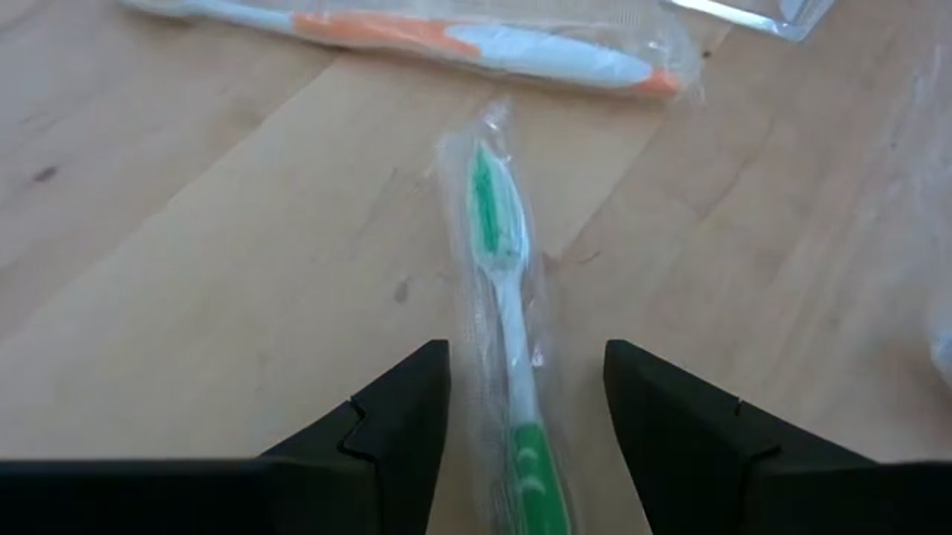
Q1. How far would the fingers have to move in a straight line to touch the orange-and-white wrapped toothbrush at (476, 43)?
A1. 84mm in a straight line.

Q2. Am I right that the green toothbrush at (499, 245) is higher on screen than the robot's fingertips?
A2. Yes.

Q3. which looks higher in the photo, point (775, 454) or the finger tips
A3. In the photo, the finger tips appear higher than point (775, 454).

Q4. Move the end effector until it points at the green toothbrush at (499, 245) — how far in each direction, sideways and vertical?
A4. Shift 6mm left and 24mm up.

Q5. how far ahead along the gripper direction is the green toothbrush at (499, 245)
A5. 7mm or so.

